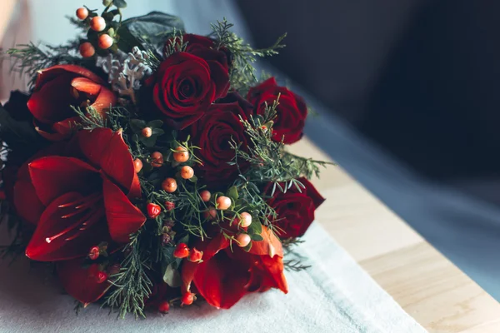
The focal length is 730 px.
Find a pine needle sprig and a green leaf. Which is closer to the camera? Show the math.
Pine needle sprig: pixel (132, 280), depth ≈ 69.9 cm
Green leaf: pixel (147, 30), depth ≈ 79.1 cm
Depths: 69.9 < 79.1
Answer: pine needle sprig
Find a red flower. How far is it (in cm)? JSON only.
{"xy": [79, 204], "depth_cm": 69.1}
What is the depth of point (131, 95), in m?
0.71
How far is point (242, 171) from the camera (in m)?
0.74
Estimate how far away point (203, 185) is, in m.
0.73
